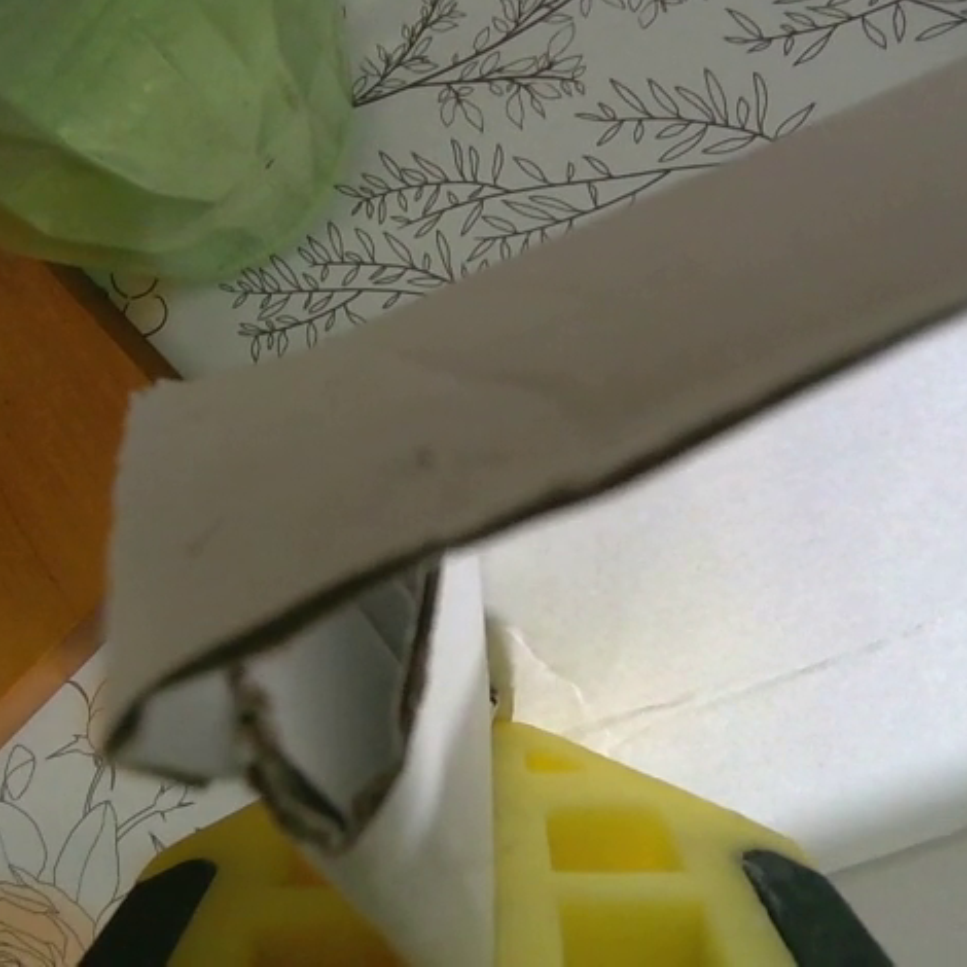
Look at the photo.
- Must the green cup seen at (116, 124) go left or right to be in the horizontal centre of the picture?
(A) left
(B) right
- (B) right
- Does forward motion of 40 mm put the gripper's fingertips on the far side of the point level with the green cup seen at (116, 124)?
(A) No
(B) Yes
- (B) Yes
